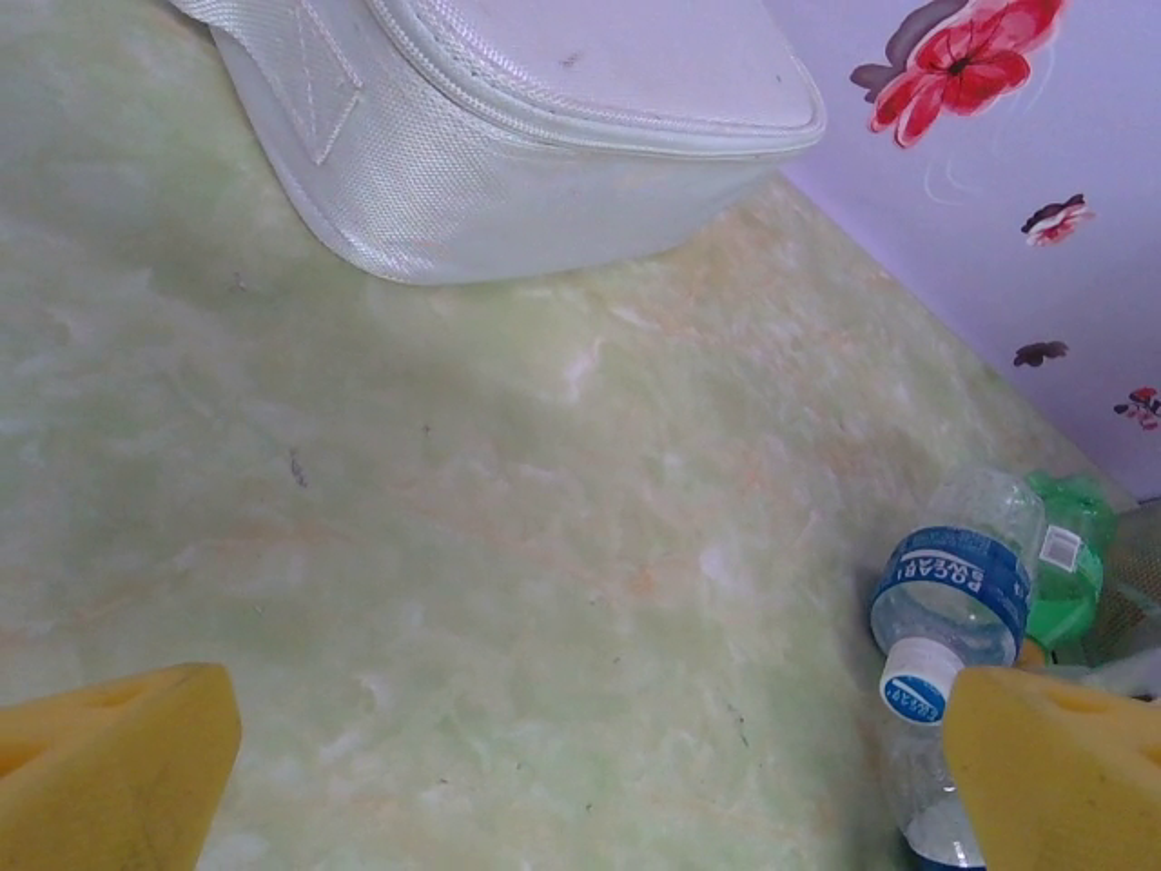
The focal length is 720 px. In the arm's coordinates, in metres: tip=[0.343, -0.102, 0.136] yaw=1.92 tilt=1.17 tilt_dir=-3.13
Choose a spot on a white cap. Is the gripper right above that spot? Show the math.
White cap: at (920, 670)
Going straight down, the gripper lands at: (292, 742)
Offset right in the picture ≈ 0.233 m
Offset up in the picture ≈ 0.046 m
Picture right, in the arm's axes = (cos(yaw), sin(yaw)) = (cos(1.92), sin(1.92)) = (-0.342, 0.940)
Picture up, in the arm's axes = (-sin(yaw), cos(yaw)) = (-0.940, -0.342)
Move = offset right × picture right + offset up × picture up = 0.233 × (-0.342, 0.940) + 0.046 × (-0.940, -0.342) = (-0.123, 0.203) m
New position = tip + move = (0.343, -0.102) + (-0.123, 0.203) = (0.220, 0.101) m
Distance to move = √((-0.123)² + 0.203²) = 0.237 m
Lined up (within 0.02 m)? 0.237 ≥ 0.02, so no
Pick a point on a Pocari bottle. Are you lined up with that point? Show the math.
Pocari bottle: at (949, 606)
Going straight down, the gripper lands at: (292, 742)
Offset right in the picture ≈ 0.253 m
Offset up in the picture ≈ 0.074 m
Picture right, in the arm's axes = (cos(yaw), sin(yaw)) = (cos(1.92), sin(1.92)) = (-0.342, 0.940)
Picture up, in the arm's axes = (-sin(yaw), cos(yaw)) = (-0.940, -0.342)
Move = offset right × picture right + offset up × picture up = 0.253 × (-0.342, 0.940) + 0.074 × (-0.940, -0.342) = (-0.156, 0.213) m
New position = tip + move = (0.343, -0.102) + (-0.156, 0.213) = (0.187, 0.111) m
Distance to move = √((-0.156)² + 0.213²) = 0.264 m
Lined up (within 0.02 m)? 0.264 ≥ 0.02, so no
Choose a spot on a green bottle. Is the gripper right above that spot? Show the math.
Green bottle: at (1082, 521)
Going straight down, the gripper lands at: (292, 742)
Offset right in the picture ≈ 0.416 m
Offset up in the picture ≈ 0.156 m
Picture right, in the arm's axes = (cos(yaw), sin(yaw)) = (cos(1.92), sin(1.92)) = (-0.342, 0.940)
Picture up, in the arm's axes = (-sin(yaw), cos(yaw)) = (-0.940, -0.342)
Move = offset right × picture right + offset up × picture up = 0.416 × (-0.342, 0.940) + 0.156 × (-0.940, -0.342) = (-0.289, 0.338) m
New position = tip + move = (0.343, -0.102) + (-0.289, 0.338) = (0.054, 0.236) m
Distance to move = √((-0.289)² + 0.338²) = 0.445 m
Lined up (within 0.02 m)? 0.445 ≥ 0.02, so no
